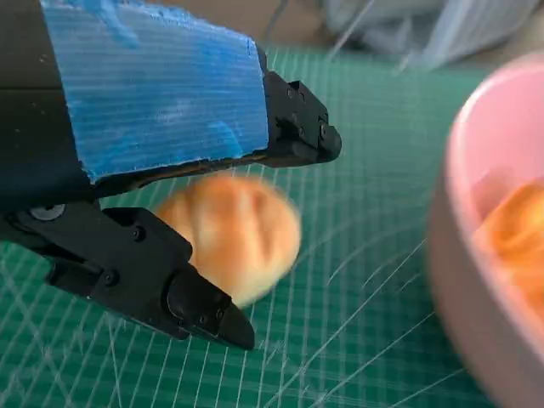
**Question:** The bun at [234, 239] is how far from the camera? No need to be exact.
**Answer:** Approximately 14 cm.

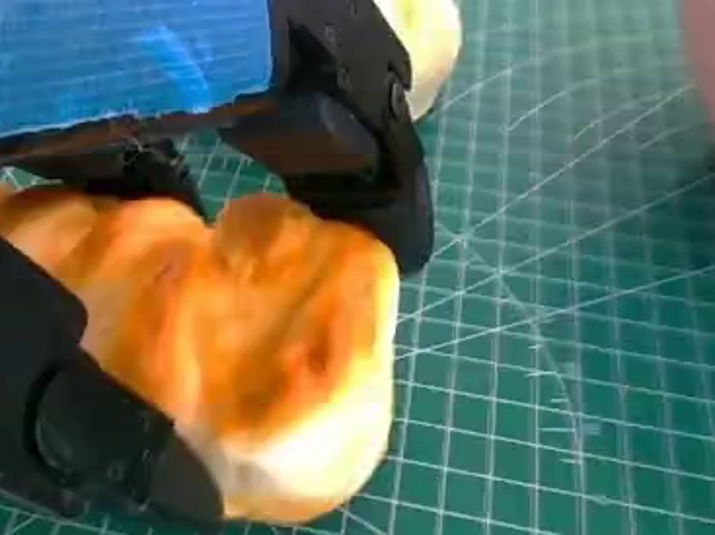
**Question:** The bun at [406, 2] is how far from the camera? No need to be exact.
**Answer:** Approximately 21 cm.

